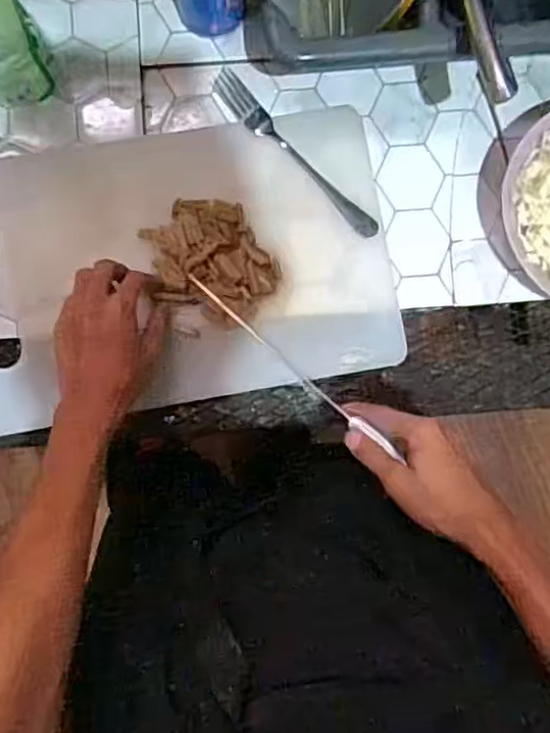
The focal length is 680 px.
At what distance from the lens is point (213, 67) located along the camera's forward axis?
0.623m

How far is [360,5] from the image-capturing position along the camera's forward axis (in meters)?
0.568

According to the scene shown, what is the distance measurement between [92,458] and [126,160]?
291mm

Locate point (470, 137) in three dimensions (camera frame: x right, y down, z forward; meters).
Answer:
(0.187, -0.219, 0.635)

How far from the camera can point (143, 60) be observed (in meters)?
0.618

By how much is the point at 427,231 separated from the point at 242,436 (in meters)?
0.258

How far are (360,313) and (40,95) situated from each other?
14.11 inches

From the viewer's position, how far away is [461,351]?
25.21 inches

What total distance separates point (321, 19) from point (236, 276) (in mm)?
253

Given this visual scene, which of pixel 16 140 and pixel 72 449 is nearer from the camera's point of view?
pixel 72 449

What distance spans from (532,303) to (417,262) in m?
0.113

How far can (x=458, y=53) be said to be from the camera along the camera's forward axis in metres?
0.534

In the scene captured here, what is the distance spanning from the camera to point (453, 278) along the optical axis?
2.077ft

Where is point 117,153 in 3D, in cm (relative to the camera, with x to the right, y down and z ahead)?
(-14.8, -20.0, 61.5)

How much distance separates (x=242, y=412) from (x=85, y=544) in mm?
223

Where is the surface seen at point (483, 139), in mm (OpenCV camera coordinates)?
(199, -217, 634)

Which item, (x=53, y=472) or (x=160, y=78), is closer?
(x=53, y=472)

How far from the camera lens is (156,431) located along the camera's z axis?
63.1 centimetres

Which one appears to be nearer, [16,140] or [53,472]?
[53,472]

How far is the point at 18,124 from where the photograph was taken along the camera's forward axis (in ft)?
1.992

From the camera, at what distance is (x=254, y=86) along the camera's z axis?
24.57 inches
